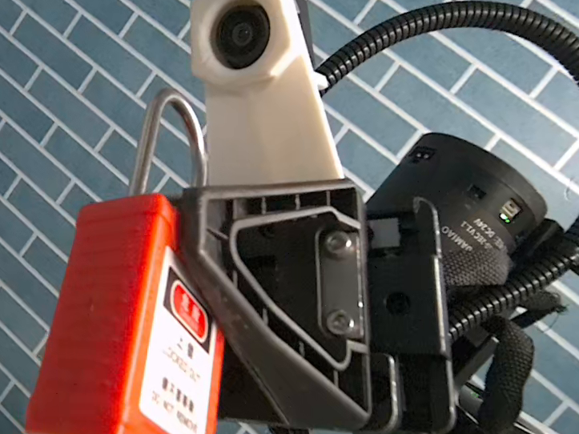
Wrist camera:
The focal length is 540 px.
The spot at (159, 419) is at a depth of 88 mm.
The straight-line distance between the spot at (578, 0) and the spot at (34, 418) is 750 mm.
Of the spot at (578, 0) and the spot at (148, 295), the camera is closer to the spot at (148, 295).
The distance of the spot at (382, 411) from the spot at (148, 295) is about 94 mm.
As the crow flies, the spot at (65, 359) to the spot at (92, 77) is 642 mm.
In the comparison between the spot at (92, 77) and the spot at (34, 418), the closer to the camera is the spot at (34, 418).
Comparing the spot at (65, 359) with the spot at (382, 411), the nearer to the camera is the spot at (65, 359).
